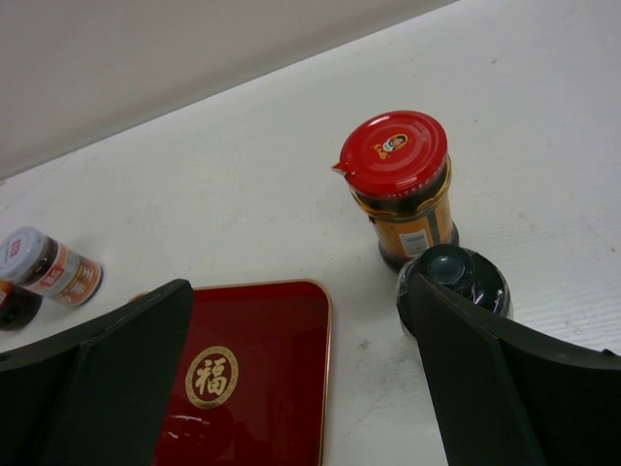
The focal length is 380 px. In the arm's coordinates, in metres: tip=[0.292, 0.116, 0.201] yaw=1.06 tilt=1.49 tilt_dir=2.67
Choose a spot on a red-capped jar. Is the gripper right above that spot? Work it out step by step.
Red-capped jar: at (395, 160)
Where the gripper would land: (397, 388)
Error right in the image ≈ 0.041 m
Error up in the image ≈ 0.096 m
Image right, in the arm's axes = (cos(yaw), sin(yaw)) = (cos(1.06), sin(1.06)) = (0.489, 0.872)
Image up, in the arm's axes = (-sin(yaw), cos(yaw)) = (-0.872, 0.489)
Move = error right · image right + error up · image up = 0.041 · (0.489, 0.872) + 0.096 · (-0.872, 0.489) = (-0.064, 0.083) m
Target = tip + move = (0.292, 0.116) + (-0.064, 0.083) = (0.228, 0.199) m
Distance to move = √((-0.064)² + 0.083²) = 0.105 m
Lined up (within 0.02 m)? 0.105 ≥ 0.02, so no
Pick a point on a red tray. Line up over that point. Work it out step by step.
Red tray: at (246, 405)
Where the gripper would land: (397, 388)
Error right in the image ≈ -0.127 m
Error up in the image ≈ -0.002 m
Image right, in the arm's axes = (cos(yaw), sin(yaw)) = (cos(1.06), sin(1.06)) = (0.489, 0.872)
Image up, in the arm's axes = (-sin(yaw), cos(yaw)) = (-0.872, 0.489)
Move = error right · image right + error up · image up = -0.127 · (0.489, 0.872) + (-0.002) · (-0.872, 0.489) = (-0.060, -0.112) m
Target = tip + move = (0.292, 0.116) + (-0.060, -0.112) = (0.232, 0.004) m
Distance to move = √((-0.060)² + (-0.112)²) = 0.127 m
Lined up before the move (within 0.02 m)? 0.127 ≥ 0.02, so no
